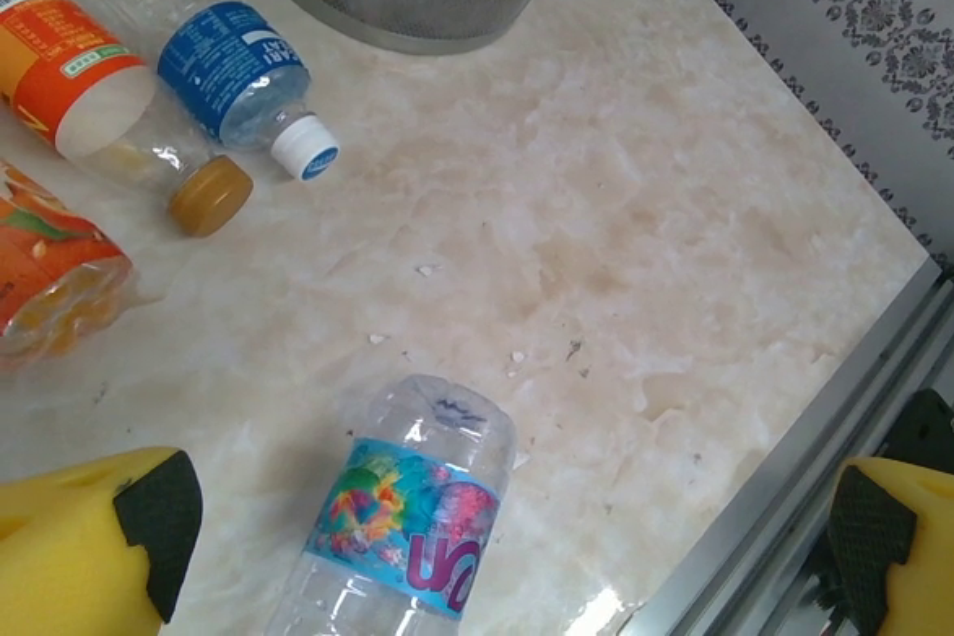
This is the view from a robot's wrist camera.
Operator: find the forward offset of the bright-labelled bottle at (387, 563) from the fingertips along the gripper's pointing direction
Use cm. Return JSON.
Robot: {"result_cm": 8.8}
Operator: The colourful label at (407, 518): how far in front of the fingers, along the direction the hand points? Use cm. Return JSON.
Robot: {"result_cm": 10.1}
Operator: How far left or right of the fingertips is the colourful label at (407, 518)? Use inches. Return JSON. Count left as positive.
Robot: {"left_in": 1.6}
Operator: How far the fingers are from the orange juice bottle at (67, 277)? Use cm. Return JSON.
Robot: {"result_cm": 22.5}
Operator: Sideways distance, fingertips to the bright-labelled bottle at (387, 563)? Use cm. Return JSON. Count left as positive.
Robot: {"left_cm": 4.5}
